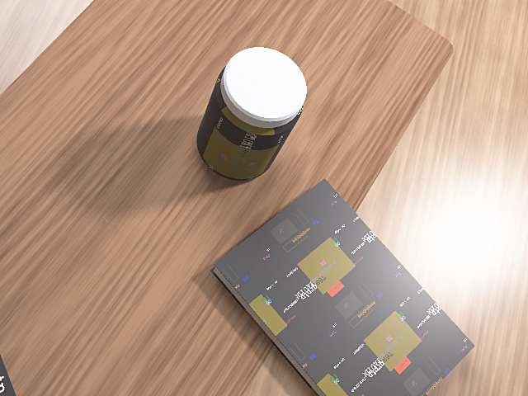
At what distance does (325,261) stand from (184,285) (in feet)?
0.41

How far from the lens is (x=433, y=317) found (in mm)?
704

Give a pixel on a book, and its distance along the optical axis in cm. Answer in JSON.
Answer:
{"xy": [341, 303], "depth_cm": 68.7}

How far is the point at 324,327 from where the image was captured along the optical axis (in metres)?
0.67

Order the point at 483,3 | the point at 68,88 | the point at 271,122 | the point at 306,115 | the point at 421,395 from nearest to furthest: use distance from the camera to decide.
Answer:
the point at 271,122 → the point at 421,395 → the point at 68,88 → the point at 306,115 → the point at 483,3

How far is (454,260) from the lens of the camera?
75.3 centimetres

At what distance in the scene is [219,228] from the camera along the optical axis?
70.5 cm

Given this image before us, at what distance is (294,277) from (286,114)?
0.478ft

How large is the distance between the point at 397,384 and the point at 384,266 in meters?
0.10

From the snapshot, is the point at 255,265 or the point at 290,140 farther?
the point at 290,140

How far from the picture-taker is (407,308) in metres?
0.70

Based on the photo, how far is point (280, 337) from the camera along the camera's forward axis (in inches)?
26.00

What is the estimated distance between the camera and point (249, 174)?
0.71 meters

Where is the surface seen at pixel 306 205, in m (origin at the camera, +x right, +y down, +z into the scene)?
(0.038, 0.007, 0.716)

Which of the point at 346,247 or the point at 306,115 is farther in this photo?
the point at 306,115

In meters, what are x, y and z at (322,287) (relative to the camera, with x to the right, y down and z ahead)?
(0.051, 0.078, 0.688)

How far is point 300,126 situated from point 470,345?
257 millimetres

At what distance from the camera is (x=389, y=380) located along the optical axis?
670 millimetres
